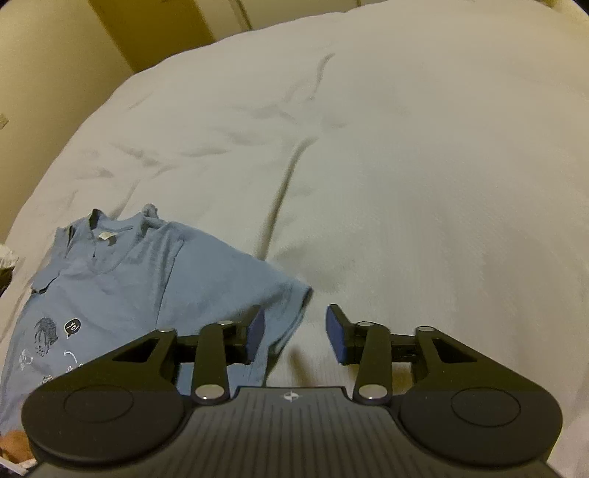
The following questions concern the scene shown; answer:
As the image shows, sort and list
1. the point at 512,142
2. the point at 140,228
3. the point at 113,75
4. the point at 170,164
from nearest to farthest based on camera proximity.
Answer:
the point at 512,142 < the point at 140,228 < the point at 170,164 < the point at 113,75

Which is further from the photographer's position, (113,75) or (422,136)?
(113,75)

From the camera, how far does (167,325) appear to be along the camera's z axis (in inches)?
9.41

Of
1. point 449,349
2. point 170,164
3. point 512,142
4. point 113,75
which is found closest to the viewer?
point 449,349

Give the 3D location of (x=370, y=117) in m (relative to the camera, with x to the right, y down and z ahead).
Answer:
(0.080, -0.130, 0.239)

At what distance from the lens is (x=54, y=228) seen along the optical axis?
466mm

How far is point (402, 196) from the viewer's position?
17.8 cm

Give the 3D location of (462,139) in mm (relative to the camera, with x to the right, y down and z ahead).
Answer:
(139, -89, 176)

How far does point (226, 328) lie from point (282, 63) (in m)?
0.532

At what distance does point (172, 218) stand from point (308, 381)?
253mm

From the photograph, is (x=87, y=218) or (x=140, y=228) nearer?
(x=140, y=228)

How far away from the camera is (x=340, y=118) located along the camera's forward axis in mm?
270

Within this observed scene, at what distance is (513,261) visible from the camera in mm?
123

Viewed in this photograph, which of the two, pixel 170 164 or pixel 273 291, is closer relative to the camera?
pixel 273 291

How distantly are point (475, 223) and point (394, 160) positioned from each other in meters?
0.082

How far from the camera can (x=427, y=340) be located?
0.247 ft

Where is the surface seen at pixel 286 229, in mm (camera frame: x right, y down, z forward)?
(-3, -18, 239)

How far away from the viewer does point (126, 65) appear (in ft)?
4.858

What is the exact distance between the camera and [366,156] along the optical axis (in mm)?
214

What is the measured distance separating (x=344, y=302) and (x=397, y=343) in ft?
0.327

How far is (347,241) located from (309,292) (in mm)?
47

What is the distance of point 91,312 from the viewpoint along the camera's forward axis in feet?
0.994
